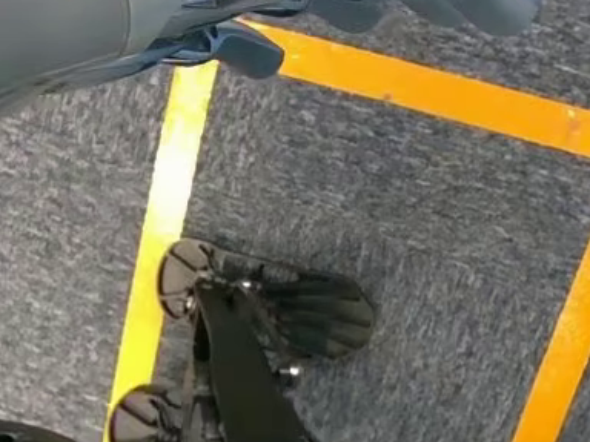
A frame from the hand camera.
Input: From this vantage point, how far off is the surface at (369, 284)?
Output: Around 12.2 in.
Input: Find a yellow floor marking. Give the pixel, then the depth in inches.
Output: (575, 310), 11.8 in
Input: Is it more than 29 in from the camera to the surface at (317, 234)? (yes/no)
Output: no
